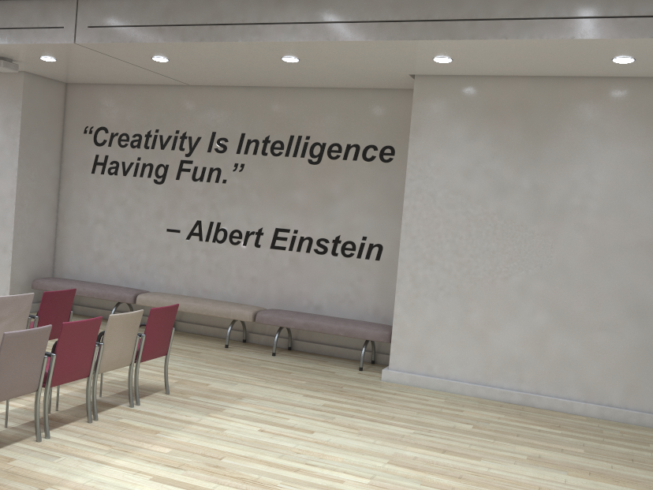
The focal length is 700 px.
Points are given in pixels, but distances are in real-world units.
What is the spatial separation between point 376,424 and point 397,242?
307 cm

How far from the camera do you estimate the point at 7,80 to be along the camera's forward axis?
1010cm

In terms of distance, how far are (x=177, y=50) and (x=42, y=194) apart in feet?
13.6

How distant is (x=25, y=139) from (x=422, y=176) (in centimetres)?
593

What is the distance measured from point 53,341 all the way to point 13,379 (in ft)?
13.0

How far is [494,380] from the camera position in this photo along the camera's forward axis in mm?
7632

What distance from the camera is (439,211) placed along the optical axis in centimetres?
783

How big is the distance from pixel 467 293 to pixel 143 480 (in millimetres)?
4255

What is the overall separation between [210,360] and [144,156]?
353 cm

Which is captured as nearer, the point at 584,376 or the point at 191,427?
the point at 191,427

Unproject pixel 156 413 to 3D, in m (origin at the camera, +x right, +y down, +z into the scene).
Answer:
(-1.48, 1.47, 6.13)

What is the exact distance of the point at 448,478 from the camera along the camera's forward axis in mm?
5174

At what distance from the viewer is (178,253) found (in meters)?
10.1

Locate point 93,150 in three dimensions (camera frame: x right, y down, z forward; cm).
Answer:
(-353, -143, 1061)

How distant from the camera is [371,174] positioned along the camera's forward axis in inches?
355

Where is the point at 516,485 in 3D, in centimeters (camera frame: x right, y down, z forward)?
(139, 177, 514)

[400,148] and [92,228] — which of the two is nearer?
[400,148]

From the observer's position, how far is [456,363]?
7782 mm

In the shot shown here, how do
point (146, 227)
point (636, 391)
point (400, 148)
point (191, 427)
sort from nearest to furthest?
point (191, 427) < point (636, 391) < point (400, 148) < point (146, 227)

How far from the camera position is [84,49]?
8.02m

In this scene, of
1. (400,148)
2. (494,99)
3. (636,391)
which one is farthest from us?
(400,148)

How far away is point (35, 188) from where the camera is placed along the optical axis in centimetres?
1040

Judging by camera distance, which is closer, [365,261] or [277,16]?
[277,16]
